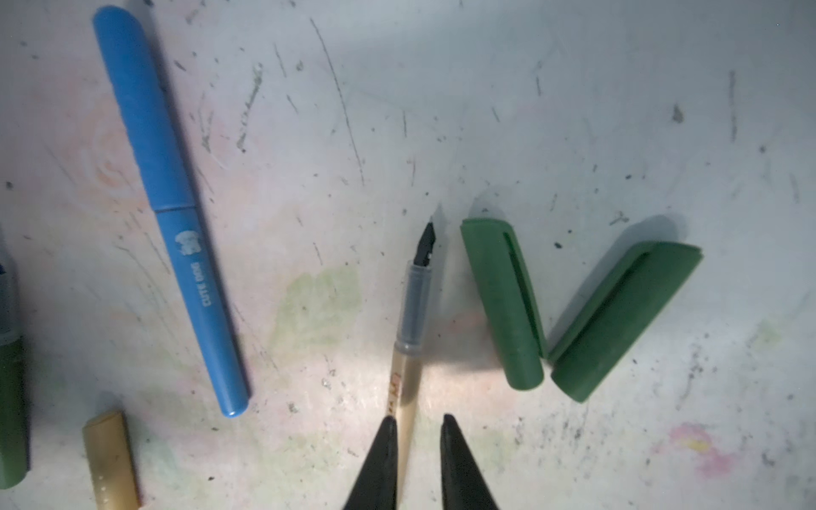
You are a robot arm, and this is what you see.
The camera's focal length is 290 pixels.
Q1. How far laterally do the gripper fingers have to travel to be aligned with the blue pen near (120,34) in centimetres? Leave out the unit. Count right as positive.
A1. -9.4

Q2. The blue pen: how far above or below the gripper axis, as the wrist camera sees it in centimetres? Leave out the unit. Use signs: + is down.
A2. -10.8

Q3. How far ahead of the fingertips is the blue pen, measured along the gripper's pointing direction in centimetres? Leave out the unit.
A3. 4.9

